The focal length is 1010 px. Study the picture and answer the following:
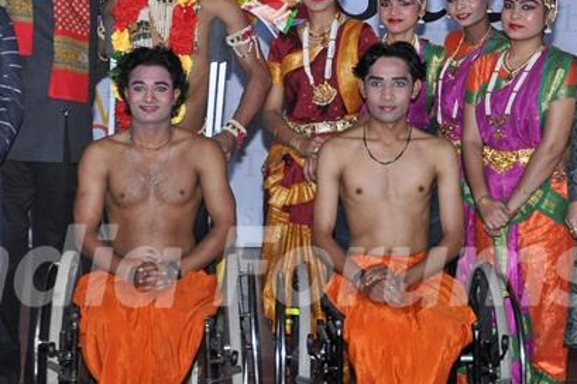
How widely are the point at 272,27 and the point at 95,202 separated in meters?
1.17

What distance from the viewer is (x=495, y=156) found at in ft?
12.0

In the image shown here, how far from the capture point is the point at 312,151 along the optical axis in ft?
12.4

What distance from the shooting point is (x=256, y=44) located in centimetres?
399

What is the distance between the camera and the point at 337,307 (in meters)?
3.29

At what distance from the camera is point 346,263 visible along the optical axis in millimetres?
3411

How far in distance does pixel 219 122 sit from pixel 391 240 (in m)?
0.96

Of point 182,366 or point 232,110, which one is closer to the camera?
point 182,366

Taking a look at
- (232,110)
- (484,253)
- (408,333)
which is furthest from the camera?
(232,110)

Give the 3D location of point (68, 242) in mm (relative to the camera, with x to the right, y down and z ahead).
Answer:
(-749, 170, 3417)

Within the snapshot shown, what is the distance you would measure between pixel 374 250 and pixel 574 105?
0.86 m

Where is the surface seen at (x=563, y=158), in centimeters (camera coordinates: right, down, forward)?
(98, -12, 363)

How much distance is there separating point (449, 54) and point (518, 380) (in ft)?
4.43

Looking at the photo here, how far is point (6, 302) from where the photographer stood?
12.8ft

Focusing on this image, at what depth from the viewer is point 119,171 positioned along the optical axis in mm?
3527

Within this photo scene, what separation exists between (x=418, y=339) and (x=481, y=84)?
3.49 ft

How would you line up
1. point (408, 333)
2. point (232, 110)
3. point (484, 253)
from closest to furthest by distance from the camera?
point (408, 333), point (484, 253), point (232, 110)

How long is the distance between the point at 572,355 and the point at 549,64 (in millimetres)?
1854

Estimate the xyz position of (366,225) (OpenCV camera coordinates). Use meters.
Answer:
(0.27, 0.12, 3.54)

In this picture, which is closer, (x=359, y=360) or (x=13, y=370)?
(x=359, y=360)

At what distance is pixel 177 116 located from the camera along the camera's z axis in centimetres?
396

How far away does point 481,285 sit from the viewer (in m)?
3.28

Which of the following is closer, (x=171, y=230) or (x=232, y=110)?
(x=171, y=230)
